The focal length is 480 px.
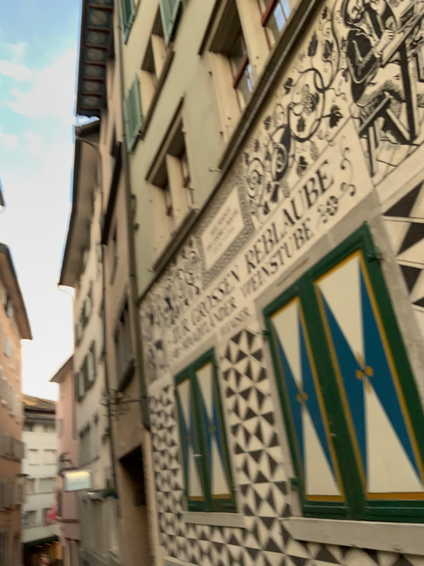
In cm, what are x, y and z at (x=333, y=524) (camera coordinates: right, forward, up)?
(77, 305, -155)

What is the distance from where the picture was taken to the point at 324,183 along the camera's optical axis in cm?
316

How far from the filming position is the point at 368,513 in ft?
9.02

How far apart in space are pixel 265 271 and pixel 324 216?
939 millimetres

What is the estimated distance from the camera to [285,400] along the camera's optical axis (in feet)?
12.0

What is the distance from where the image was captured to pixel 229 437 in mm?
4547

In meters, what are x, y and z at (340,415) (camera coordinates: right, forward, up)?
(0.79, 2.98, -0.84)

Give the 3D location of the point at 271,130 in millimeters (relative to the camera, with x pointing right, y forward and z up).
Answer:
(472, 3830, 1210)

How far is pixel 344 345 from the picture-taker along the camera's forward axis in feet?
9.63

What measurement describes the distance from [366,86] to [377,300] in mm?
1223

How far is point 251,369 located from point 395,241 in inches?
79.9

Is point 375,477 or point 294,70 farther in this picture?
point 294,70

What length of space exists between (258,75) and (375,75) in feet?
5.33

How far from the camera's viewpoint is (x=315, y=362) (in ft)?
10.6

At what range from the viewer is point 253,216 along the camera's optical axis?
4191mm

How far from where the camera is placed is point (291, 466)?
11.7 feet

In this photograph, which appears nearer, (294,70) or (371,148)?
(371,148)

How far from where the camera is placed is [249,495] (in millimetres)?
4211

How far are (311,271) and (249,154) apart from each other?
4.84 feet

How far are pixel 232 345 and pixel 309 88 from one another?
2.38 meters
